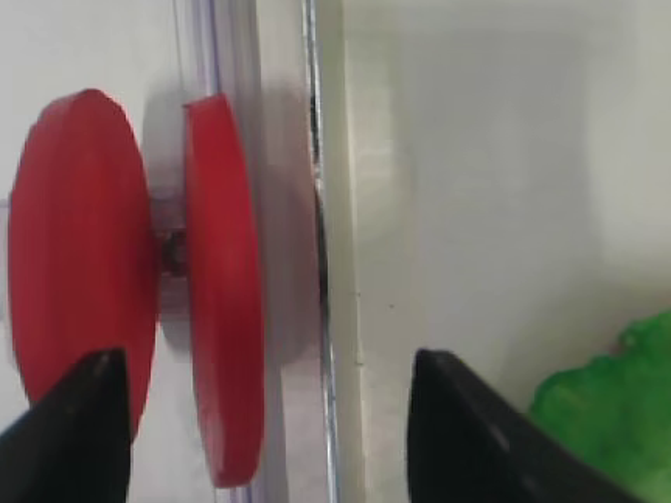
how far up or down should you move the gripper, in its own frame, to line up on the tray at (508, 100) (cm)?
2.2 centimetres up

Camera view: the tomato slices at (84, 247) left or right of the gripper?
left

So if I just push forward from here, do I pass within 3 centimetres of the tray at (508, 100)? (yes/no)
no

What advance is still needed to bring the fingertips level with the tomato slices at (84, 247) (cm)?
~3.4 centimetres

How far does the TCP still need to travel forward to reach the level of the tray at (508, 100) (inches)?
~3.7 inches

